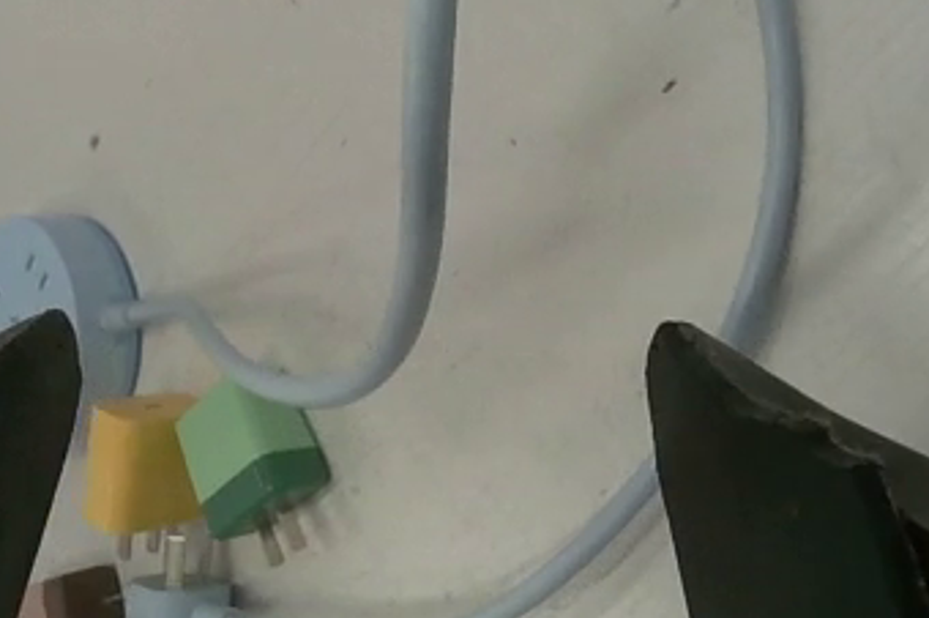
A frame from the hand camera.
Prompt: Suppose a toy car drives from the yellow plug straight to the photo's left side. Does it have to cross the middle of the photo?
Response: no

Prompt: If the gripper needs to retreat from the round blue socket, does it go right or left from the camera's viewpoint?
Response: right

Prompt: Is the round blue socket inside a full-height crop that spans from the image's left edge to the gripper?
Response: yes

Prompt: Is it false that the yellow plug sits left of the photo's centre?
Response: no

